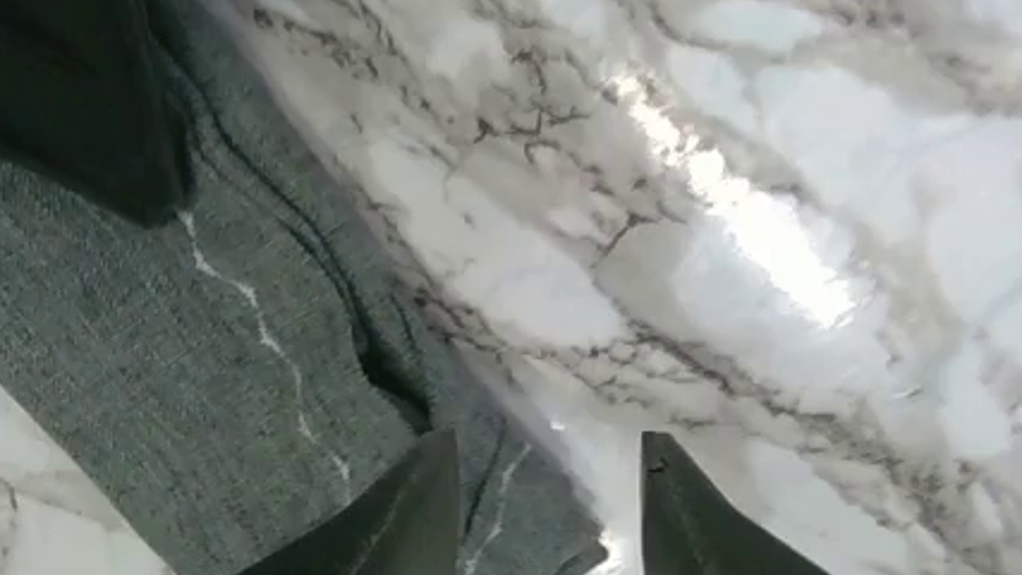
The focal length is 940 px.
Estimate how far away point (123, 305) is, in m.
0.209
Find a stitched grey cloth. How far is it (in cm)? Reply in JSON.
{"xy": [230, 362], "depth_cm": 21.4}
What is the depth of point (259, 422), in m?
0.216
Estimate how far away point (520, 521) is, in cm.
23.1
